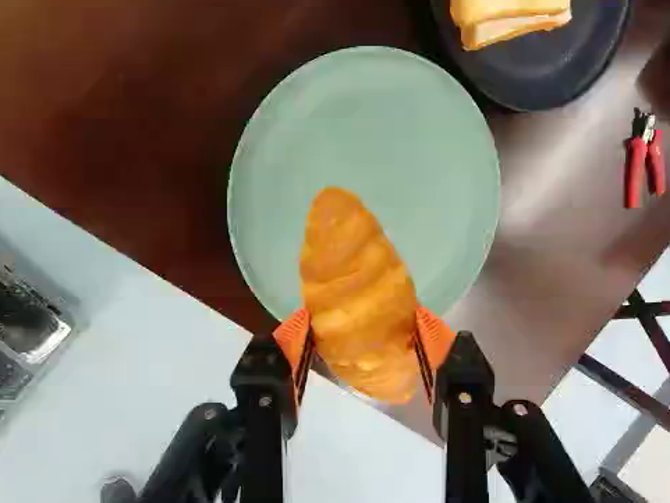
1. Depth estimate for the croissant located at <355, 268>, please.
16.5 cm
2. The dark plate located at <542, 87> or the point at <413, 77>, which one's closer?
the point at <413, 77>
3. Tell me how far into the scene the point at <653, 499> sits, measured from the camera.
181.4 cm
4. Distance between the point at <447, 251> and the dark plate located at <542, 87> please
18.8 cm
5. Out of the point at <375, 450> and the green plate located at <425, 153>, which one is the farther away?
the point at <375, 450>
